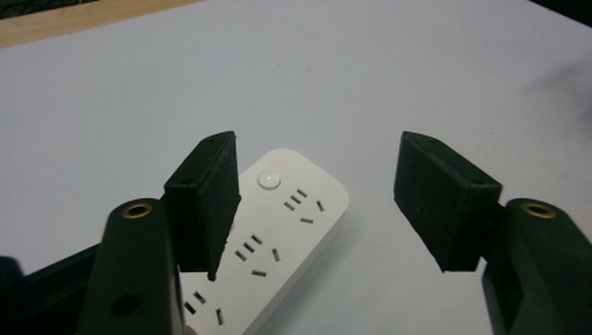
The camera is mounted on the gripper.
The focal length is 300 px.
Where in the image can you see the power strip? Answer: x=286, y=215
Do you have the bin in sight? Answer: nope
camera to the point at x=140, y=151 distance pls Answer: 24.3 centimeters
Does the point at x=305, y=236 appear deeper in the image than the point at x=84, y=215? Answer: nope
